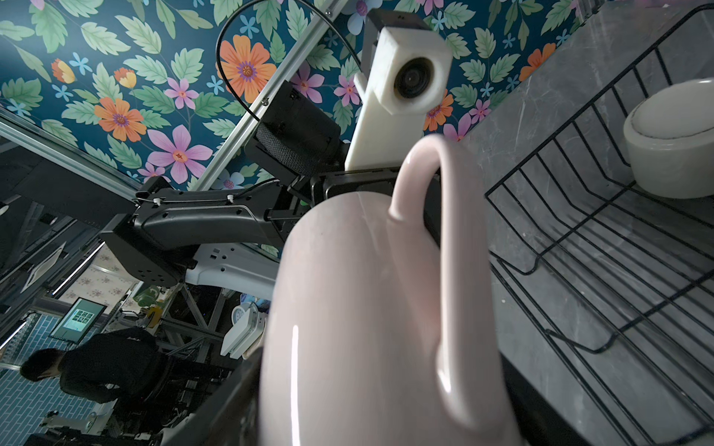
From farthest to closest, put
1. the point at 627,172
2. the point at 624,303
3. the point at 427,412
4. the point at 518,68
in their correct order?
the point at 518,68 > the point at 627,172 > the point at 624,303 > the point at 427,412

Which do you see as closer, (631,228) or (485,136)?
(631,228)

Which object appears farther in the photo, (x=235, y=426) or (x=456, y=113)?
(x=456, y=113)

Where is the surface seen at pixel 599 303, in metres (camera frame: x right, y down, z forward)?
(0.267, 0.094, 0.289)

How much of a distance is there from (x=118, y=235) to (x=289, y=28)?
451 millimetres

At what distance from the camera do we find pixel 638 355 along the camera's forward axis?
0.250 meters

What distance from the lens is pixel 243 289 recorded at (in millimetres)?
389

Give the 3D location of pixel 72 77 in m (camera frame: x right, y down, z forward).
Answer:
(-0.592, -0.259, 0.500)

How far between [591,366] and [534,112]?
426mm

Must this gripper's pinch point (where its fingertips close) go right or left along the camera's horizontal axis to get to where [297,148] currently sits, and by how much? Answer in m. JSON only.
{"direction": "left", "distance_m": 0.058}

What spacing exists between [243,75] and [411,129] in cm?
54.3

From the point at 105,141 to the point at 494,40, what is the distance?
0.907 metres

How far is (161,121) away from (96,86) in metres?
0.117

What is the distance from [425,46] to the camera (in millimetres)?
109

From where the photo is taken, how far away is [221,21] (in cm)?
48.4

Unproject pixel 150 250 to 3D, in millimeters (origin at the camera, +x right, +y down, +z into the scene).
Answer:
(-273, 39, 313)

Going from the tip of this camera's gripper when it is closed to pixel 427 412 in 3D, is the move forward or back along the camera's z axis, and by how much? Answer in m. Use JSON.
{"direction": "back", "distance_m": 0.038}

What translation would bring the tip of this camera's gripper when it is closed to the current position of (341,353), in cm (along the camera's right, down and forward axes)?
(-0.7, -1.8, -3.1)

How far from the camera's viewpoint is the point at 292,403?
6.3cm

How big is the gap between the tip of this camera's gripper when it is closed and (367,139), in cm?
10.6

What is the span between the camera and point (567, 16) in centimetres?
55.4

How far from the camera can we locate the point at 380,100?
0.398 ft

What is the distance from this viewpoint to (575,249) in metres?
0.332

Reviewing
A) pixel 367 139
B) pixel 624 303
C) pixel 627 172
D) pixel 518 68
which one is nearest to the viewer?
pixel 367 139

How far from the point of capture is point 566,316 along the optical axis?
12.04 inches

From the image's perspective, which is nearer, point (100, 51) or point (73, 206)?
point (100, 51)

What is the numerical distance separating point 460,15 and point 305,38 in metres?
0.331
